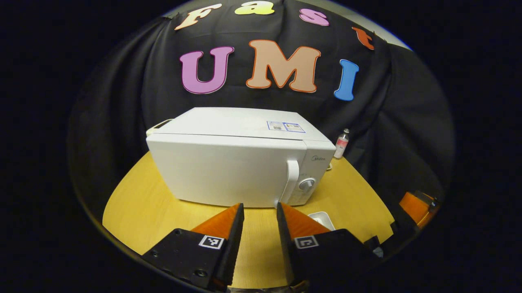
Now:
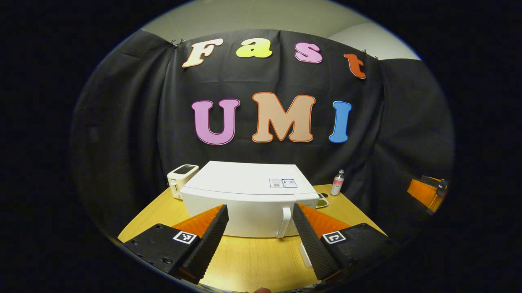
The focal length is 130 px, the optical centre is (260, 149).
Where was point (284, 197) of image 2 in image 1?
[289, 142]
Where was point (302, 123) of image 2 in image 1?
[305, 72]
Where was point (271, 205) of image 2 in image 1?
[271, 154]
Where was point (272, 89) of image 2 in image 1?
[273, 39]
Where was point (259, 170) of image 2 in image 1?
[253, 114]
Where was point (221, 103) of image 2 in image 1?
[212, 51]
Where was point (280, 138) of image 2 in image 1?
[279, 85]
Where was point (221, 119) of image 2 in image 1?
[211, 67]
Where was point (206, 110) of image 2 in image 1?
[195, 60]
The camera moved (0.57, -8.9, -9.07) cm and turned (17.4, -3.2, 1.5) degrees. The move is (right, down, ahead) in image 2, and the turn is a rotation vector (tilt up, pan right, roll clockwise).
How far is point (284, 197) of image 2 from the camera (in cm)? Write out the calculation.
Same point in image 1: (289, 142)
Lens distortion: too large to triangulate
Depth ≈ 32.0 cm
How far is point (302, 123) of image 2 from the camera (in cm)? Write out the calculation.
Same point in image 1: (305, 72)
Lens distortion: too large to triangulate
Depth ≈ 68.4 cm
